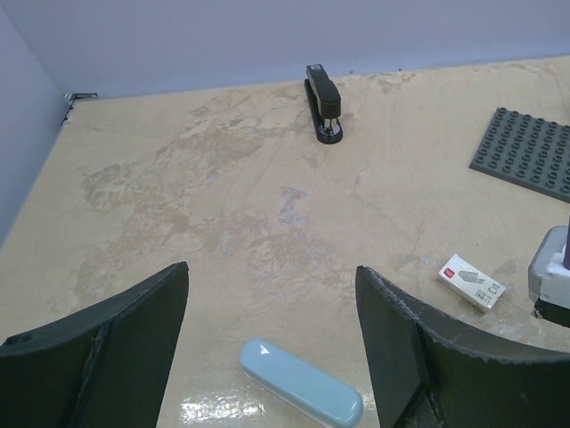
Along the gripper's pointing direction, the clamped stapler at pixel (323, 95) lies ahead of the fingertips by 33.3 centimeters.
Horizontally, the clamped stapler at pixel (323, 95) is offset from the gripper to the right.
